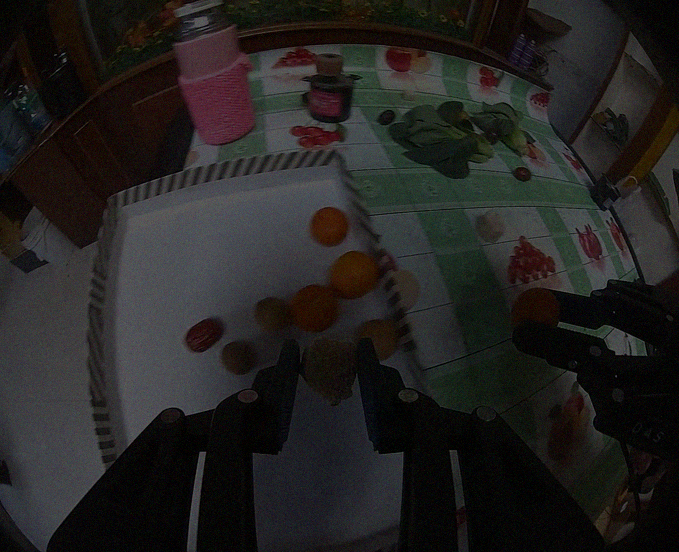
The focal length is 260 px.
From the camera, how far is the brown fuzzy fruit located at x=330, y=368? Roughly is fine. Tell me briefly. Roughly 10 cm.
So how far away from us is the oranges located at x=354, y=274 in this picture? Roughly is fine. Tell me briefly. Estimated at 18 cm.
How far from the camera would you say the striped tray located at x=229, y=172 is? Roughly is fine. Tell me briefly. Maybe 21 cm.
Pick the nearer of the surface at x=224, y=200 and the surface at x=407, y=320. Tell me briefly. Should be the surface at x=407, y=320.
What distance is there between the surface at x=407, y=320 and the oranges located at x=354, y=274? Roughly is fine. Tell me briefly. Somewhere around 5 cm.
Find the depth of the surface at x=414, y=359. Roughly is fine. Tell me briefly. Around 15 cm.
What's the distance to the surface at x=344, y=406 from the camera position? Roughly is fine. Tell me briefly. Maybe 16 cm.
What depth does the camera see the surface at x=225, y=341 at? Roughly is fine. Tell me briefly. 17 cm from the camera.
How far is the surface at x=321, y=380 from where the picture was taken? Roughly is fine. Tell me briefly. The surface at x=321, y=380 sits about 10 cm away.
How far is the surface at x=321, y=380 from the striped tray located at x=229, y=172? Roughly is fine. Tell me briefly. Just about 19 cm.
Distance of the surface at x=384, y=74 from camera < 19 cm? nope
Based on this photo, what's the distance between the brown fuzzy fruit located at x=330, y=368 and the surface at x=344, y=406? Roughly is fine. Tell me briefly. 8 cm or so.
